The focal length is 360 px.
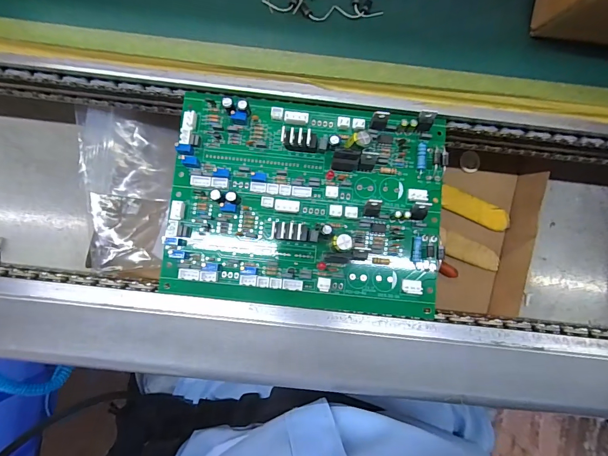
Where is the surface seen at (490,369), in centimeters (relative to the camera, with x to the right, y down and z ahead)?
(11.6, 8.8, 22.2)

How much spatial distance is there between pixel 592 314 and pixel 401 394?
0.821 ft

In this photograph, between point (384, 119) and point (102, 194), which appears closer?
point (384, 119)

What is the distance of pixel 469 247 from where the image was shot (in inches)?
13.13

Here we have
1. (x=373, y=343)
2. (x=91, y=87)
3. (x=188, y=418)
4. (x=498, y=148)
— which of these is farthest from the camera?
(x=188, y=418)

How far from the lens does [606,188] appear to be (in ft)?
1.17

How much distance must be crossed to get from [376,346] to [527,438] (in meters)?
0.68

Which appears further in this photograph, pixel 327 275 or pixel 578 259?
pixel 578 259

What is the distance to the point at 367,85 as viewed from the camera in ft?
0.77

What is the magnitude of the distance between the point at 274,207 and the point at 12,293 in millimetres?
167

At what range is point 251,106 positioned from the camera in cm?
24.2

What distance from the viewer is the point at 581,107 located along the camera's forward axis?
0.23 m

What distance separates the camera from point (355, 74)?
0.23 m

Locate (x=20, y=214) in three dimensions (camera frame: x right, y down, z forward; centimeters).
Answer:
(-26.2, -1.3, 33.1)

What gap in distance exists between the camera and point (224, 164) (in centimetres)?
23.8

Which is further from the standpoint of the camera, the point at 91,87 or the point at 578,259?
the point at 578,259

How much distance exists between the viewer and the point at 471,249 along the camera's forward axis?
33.3cm

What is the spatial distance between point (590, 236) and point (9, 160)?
0.56 meters

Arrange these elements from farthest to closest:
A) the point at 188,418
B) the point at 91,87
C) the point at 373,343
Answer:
the point at 188,418 → the point at 91,87 → the point at 373,343

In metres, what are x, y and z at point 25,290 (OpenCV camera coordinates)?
(-0.171, 0.038, 0.219)

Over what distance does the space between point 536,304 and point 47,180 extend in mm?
474

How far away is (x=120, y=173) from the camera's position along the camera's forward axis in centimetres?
30.6
